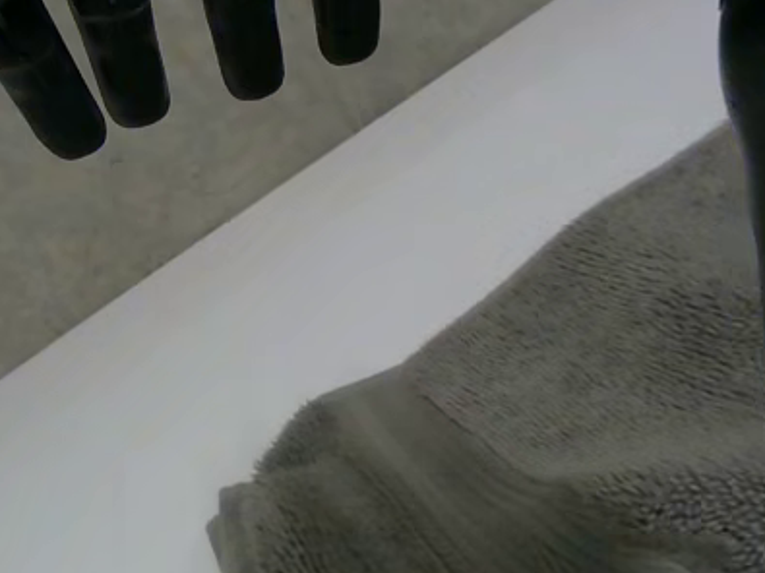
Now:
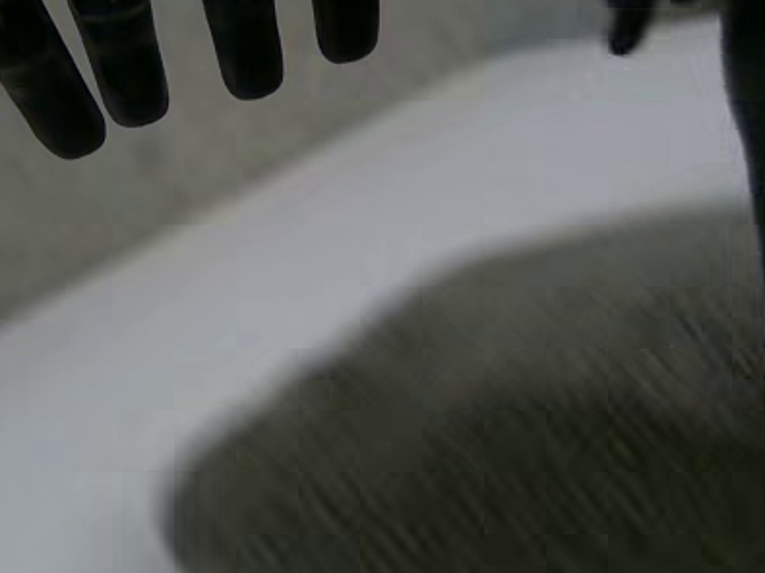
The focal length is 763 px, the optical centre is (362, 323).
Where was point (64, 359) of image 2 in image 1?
[466, 123]
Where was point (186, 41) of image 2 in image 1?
out of view
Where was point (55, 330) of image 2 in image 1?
[442, 105]
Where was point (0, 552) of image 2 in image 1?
[484, 246]
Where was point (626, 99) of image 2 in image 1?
out of view
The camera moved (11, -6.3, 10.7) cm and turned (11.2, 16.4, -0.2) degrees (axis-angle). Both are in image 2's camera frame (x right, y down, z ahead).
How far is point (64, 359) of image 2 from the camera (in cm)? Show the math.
Match in image 1: (466, 123)
Lens distortion: small
Without the rotation = (466, 123) rotated by (-11.2, -16.4, 0.2) degrees = (246, 277)
Disparity in x = 246 - 64 = 182 px
Pixels from centre = 246 - 362 = -116 px
Depth = (focal length * move right - pixels from centre * move ahead) / disparity = (763 * 11 - (-116) * 10.7) / 182 = (8393 - (-1241.2)) / 182 = 9634.2 / 182 = 52.9 cm
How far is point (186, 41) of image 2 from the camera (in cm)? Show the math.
Match in image 1: out of view, so can't triangulate
Depth by eye: about 68.9 cm
